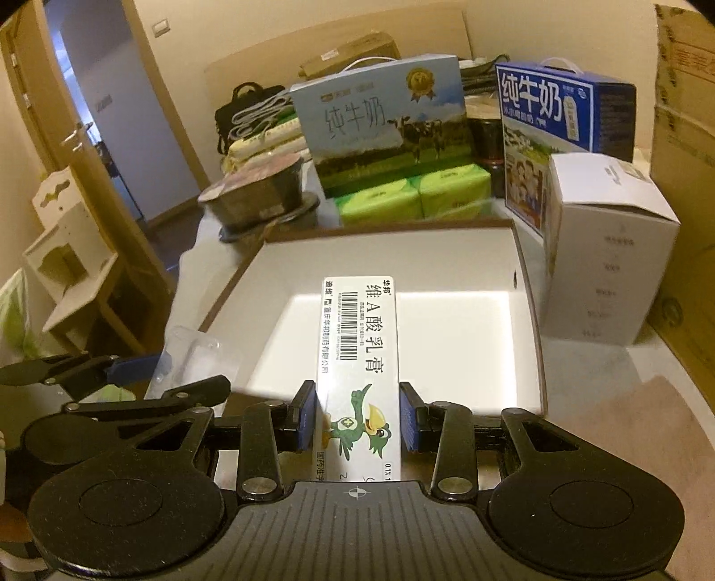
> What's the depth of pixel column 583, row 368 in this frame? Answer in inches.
12.5 inches
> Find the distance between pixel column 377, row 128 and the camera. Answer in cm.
47.5 centimeters
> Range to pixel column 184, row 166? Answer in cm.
236.2 centimeters
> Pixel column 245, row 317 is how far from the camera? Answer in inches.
16.8 inches
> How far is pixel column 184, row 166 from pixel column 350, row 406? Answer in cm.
293.6 centimeters
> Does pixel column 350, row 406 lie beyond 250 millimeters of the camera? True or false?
false
